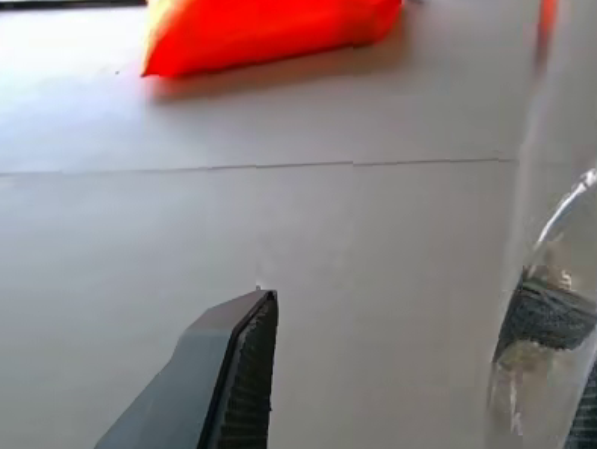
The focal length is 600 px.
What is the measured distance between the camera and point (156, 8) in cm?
39.4

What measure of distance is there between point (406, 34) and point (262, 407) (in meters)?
0.395

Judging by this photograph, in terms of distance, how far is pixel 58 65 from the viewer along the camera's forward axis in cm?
46.3

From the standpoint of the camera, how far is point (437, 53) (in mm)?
401

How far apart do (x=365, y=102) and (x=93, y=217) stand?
165mm

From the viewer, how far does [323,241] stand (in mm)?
244

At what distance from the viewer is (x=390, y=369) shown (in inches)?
7.16

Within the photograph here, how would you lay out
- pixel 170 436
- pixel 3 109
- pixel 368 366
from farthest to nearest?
pixel 3 109 → pixel 368 366 → pixel 170 436

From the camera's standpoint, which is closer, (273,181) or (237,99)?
(273,181)

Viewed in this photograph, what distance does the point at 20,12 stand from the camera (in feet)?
1.941

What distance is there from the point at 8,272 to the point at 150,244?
2.29 inches

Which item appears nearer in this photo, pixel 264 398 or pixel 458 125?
pixel 264 398

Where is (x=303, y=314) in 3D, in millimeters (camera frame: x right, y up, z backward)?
(2, -32, -209)

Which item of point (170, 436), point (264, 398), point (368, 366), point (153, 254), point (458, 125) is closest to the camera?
point (170, 436)

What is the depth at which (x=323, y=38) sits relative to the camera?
39.4 centimetres

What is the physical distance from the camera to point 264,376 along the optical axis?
88 mm

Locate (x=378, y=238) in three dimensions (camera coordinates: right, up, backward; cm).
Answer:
(3.3, -0.6, -24.0)

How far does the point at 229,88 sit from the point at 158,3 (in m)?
0.072

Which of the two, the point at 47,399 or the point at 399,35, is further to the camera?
the point at 399,35

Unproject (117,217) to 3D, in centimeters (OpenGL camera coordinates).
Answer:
(-8.1, 0.2, -28.0)

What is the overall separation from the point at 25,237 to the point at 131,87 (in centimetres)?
16.6

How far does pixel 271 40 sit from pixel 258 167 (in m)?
0.121

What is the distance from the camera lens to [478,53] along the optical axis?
1.291 ft
